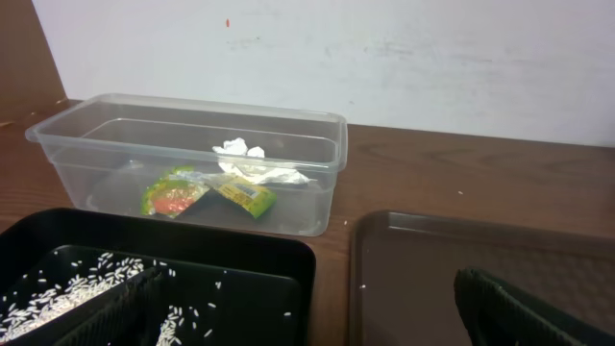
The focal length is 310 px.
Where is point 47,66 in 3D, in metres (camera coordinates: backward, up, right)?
(-0.584, 0.202, -0.495)

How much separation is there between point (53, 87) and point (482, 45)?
794 millimetres

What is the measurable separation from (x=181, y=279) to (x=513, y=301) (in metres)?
0.277

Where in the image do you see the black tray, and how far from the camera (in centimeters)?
(240,259), 29.2 centimeters

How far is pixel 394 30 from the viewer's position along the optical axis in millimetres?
519

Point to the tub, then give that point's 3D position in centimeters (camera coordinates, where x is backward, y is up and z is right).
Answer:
[316, 144], at (-40.4, 3.7, 0.9)

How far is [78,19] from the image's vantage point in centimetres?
55.0

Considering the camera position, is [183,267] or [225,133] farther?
[225,133]

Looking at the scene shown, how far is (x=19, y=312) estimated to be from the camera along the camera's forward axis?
248 millimetres

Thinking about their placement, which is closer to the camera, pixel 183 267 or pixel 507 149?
pixel 183 267

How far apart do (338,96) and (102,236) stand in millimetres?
434

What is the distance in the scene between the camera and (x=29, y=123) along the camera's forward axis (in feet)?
1.766

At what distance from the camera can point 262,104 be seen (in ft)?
1.979

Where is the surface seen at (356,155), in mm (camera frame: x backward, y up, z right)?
(-509, 30, 76)

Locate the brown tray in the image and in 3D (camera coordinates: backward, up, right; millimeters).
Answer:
(461, 249), at (-339, -83, 166)

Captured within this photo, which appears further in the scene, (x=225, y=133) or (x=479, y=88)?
(x=479, y=88)

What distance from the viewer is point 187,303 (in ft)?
0.864

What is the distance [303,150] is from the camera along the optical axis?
41.0 centimetres

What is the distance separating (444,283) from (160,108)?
39.4 centimetres

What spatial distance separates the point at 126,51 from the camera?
1.874 ft
